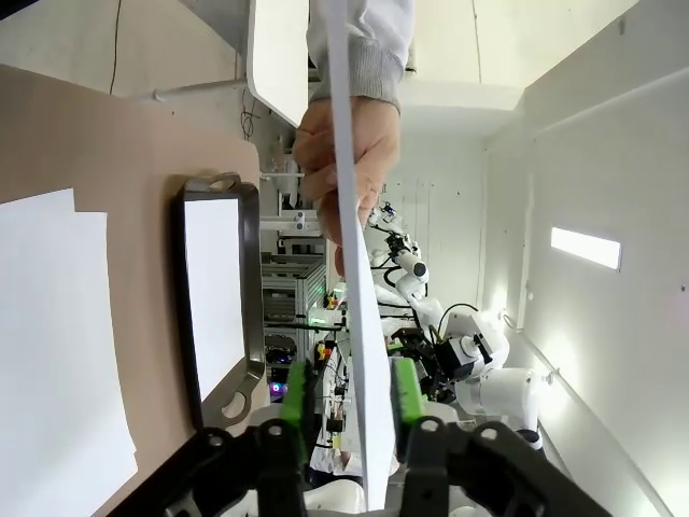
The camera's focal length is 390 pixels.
point (600, 154) distance from viewpoint: 235 centimetres
point (606, 88) camera distance: 213 centimetres
greater camera distance (point (495, 184), point (271, 139)): Point (495, 184)
point (606, 88) / point (58, 298) distance: 310 centimetres
point (58, 298) depth value: 27 centimetres
point (479, 235) range from camera: 518 centimetres
point (458, 369) depth: 64 centimetres
